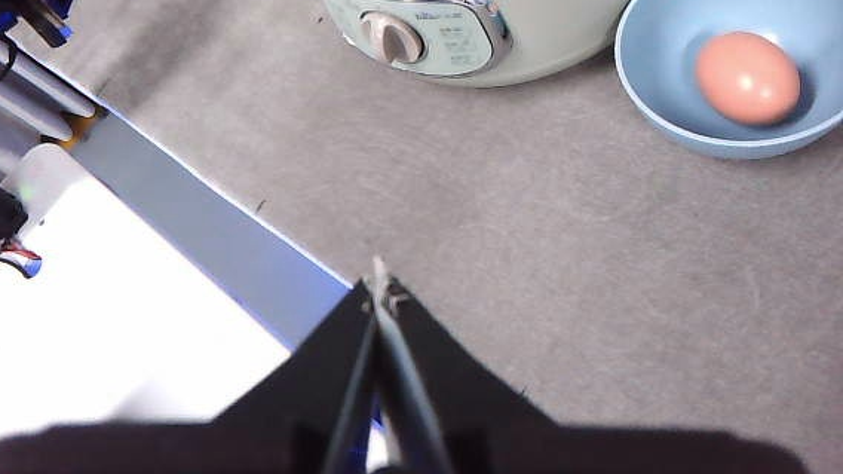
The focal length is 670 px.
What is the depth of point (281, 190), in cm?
46.4
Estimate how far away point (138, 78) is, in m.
0.567
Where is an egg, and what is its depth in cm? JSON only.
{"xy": [750, 76], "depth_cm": 34.1}
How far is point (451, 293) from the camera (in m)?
0.387
